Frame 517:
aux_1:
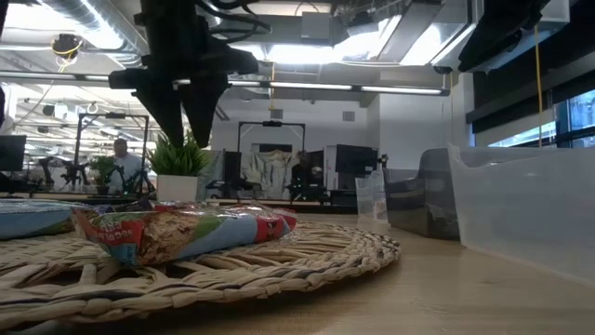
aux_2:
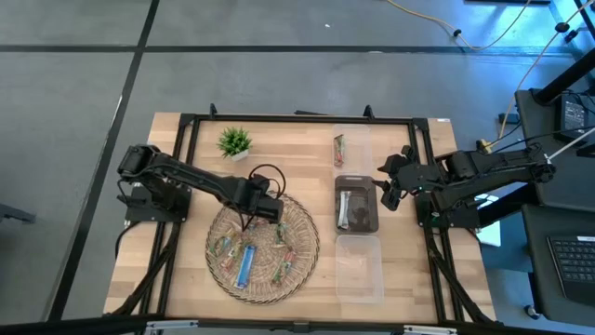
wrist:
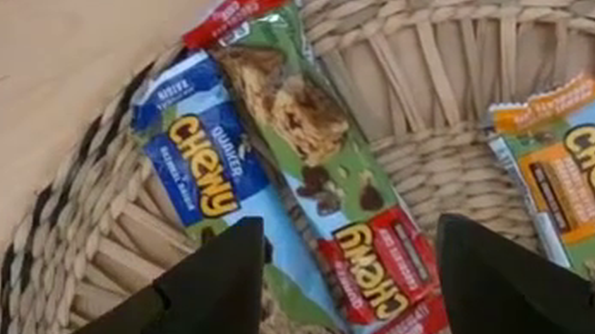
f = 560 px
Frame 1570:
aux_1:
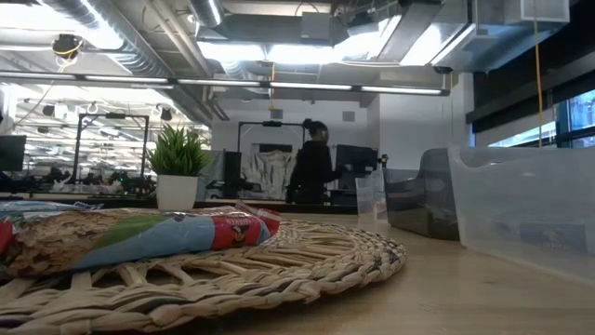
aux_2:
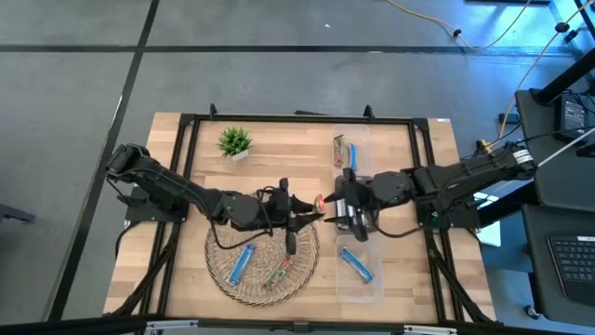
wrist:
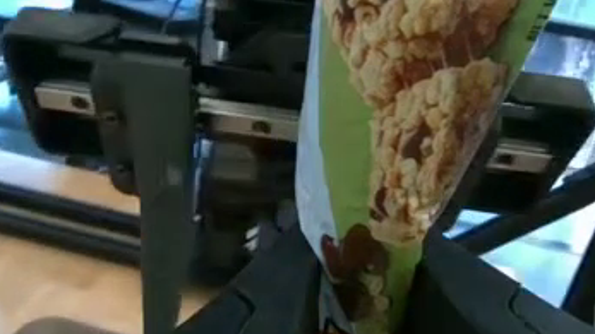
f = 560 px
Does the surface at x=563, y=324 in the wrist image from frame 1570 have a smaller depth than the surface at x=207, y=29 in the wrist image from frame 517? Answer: yes
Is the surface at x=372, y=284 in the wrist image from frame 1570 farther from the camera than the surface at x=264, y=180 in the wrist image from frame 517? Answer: no
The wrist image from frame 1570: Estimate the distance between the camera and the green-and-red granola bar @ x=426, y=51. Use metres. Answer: 0.071 metres
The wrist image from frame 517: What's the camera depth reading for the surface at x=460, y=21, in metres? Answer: 0.192 metres
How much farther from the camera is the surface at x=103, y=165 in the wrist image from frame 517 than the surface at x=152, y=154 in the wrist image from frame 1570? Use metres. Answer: 0.031 metres
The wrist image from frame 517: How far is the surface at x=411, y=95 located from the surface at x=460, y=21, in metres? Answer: 0.031 metres
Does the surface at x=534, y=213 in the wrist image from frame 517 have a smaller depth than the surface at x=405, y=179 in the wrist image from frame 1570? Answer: no
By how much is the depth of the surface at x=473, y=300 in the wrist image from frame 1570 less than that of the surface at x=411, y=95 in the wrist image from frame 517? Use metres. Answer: 0.124 metres
